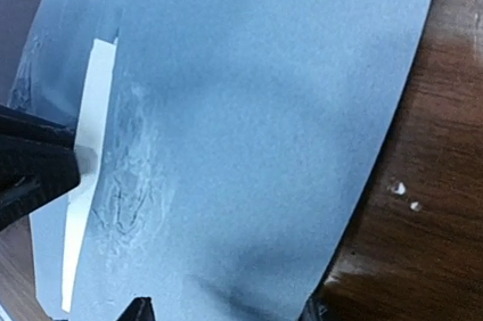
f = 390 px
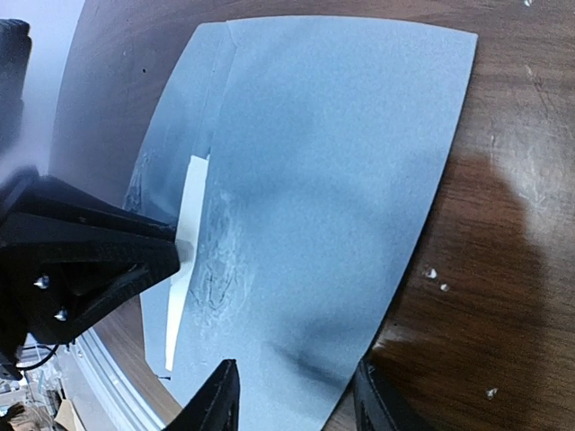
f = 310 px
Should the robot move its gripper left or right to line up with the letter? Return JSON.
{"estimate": "left"}
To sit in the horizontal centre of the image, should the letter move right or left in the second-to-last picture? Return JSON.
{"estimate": "right"}
